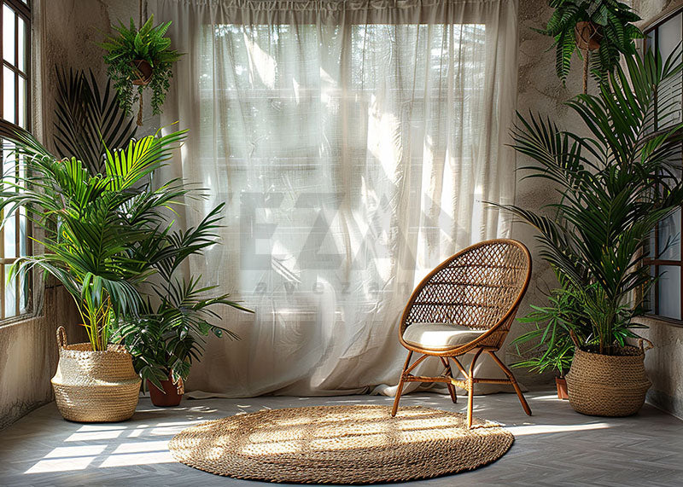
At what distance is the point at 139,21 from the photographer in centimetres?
433

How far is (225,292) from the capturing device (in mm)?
4285

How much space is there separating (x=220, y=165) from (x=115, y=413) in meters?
1.65

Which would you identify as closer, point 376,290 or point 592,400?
point 592,400

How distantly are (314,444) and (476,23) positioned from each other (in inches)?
110

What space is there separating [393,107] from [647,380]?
2.18m

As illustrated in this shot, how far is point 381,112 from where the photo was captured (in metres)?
4.33

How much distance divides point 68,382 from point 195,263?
3.74 ft

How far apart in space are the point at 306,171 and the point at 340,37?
0.88 m

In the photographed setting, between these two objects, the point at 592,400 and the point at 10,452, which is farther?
the point at 592,400

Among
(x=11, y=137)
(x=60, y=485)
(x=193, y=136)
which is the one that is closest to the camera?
(x=60, y=485)

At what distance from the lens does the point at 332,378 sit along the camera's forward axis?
14.1 feet

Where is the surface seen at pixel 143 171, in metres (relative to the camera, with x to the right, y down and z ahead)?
(-1.04, -0.38, 3.55)

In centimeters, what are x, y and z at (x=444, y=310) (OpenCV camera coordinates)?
(59, 38, 389)

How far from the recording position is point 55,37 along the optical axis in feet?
13.0

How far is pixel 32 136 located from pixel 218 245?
4.42 ft

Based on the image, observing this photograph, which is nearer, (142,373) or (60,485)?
(60,485)

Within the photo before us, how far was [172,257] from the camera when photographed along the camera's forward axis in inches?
156

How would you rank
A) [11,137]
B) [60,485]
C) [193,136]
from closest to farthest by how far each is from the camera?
[60,485] → [11,137] → [193,136]

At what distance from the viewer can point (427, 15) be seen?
431 centimetres

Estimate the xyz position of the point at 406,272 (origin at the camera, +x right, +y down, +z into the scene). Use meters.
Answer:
(0.42, 0.19, 4.33)

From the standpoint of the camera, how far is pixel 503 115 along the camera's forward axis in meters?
4.29

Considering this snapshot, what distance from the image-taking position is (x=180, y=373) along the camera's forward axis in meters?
3.53
